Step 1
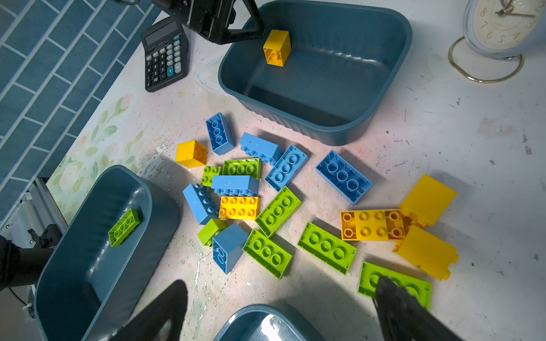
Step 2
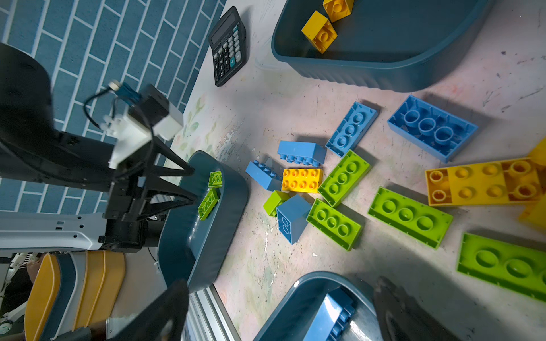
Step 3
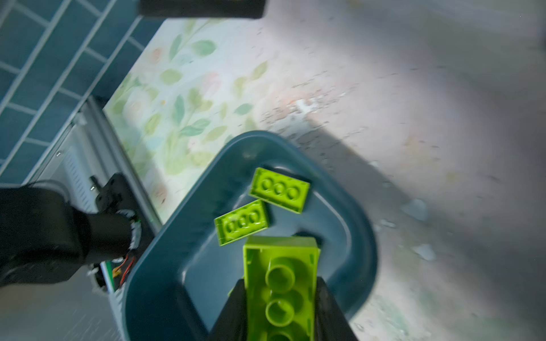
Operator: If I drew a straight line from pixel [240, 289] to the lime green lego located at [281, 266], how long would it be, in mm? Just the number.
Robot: 24
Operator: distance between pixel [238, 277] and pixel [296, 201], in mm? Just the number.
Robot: 111
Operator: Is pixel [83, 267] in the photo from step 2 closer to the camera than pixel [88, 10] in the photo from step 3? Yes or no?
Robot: No.
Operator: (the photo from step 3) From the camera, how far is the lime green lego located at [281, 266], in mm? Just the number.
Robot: 75
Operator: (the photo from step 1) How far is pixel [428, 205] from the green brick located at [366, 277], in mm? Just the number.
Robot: 95
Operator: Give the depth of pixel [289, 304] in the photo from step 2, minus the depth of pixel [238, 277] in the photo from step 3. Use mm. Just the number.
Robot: -33
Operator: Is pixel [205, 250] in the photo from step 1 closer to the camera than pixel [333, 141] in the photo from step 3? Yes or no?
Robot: No.
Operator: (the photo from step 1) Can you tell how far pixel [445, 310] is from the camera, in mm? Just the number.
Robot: 190
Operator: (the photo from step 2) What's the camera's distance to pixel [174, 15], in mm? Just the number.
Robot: 603
